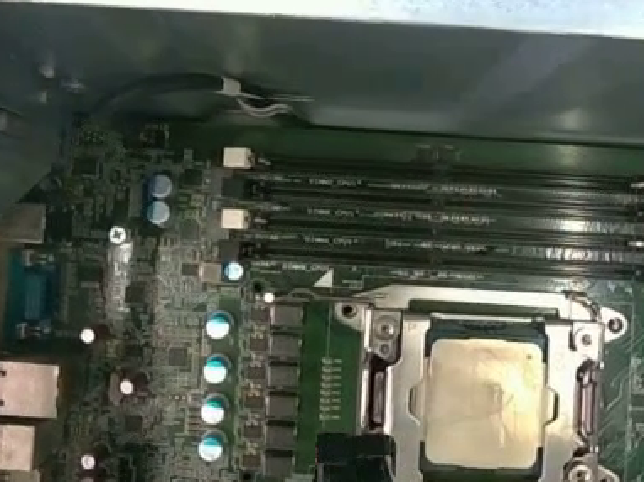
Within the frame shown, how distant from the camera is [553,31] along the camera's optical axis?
3.42 inches

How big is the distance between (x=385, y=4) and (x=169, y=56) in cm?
8.7

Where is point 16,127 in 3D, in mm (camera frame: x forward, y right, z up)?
(158, -74, 27)

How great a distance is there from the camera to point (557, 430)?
0.231 metres

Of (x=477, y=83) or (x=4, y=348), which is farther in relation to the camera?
(x=4, y=348)

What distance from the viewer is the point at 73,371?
0.221 m

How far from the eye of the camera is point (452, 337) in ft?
0.756

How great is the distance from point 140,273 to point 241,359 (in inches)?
1.82

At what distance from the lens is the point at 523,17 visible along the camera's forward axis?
0.283 ft

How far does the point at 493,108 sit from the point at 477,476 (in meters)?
0.126

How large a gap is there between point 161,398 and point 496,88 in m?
0.152

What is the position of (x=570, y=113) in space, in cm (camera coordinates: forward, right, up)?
(19.4, 7.3, 3.7)

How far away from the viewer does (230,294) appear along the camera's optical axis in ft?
0.771

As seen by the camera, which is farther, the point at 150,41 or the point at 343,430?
the point at 343,430

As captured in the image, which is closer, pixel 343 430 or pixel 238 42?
pixel 238 42

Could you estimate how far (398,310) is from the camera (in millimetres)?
230

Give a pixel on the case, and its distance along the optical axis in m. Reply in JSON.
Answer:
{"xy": [450, 81], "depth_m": 0.168}

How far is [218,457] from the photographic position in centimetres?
22.9
